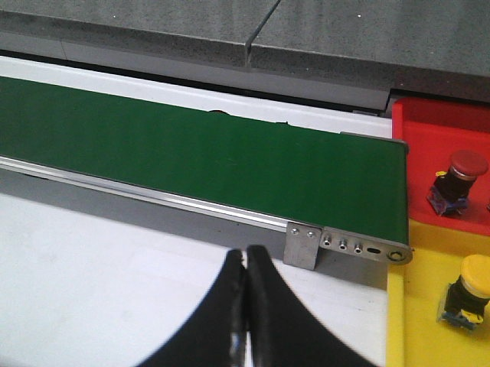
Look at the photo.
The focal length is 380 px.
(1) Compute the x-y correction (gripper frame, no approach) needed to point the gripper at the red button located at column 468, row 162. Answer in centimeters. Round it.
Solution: Move 23 cm right and 6 cm down.
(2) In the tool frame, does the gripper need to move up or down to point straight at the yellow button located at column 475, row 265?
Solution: Move down.
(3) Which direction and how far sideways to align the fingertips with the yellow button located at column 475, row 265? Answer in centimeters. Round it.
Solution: Close to 19 cm right.
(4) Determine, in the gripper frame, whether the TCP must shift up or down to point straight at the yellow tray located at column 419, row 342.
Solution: Move the gripper down.
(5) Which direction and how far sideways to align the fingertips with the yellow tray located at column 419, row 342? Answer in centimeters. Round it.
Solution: Close to 15 cm right.
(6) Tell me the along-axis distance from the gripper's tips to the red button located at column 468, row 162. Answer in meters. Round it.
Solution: That'd be 0.29 m.
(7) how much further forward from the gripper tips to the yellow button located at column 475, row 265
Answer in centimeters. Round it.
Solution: About 17 cm.
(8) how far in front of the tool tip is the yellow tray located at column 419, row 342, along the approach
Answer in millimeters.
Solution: 171 mm from the fingertips.
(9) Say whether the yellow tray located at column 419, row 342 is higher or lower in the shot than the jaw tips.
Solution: The yellow tray located at column 419, row 342 is lower in the shot.
